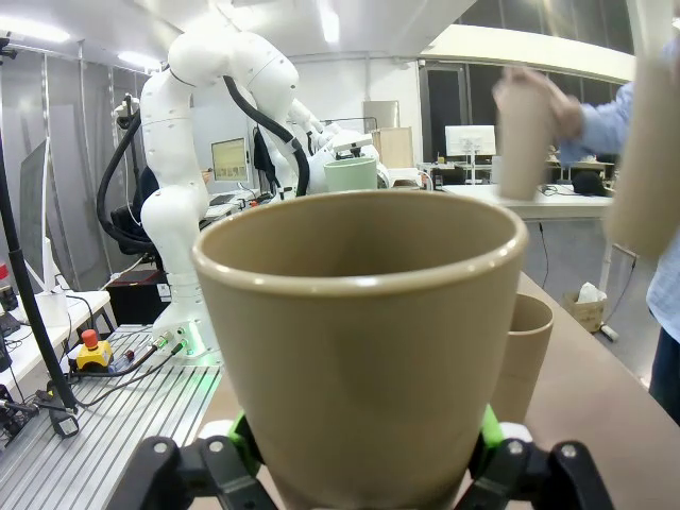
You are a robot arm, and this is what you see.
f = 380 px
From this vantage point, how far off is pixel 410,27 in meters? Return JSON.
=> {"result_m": 4.28}
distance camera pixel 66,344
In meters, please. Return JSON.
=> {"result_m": 0.81}
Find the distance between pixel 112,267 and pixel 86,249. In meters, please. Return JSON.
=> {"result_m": 0.58}
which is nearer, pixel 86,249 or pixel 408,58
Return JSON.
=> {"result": "pixel 86,249"}
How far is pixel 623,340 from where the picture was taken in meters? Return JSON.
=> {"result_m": 2.03}
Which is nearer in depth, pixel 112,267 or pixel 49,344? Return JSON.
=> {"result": "pixel 49,344"}
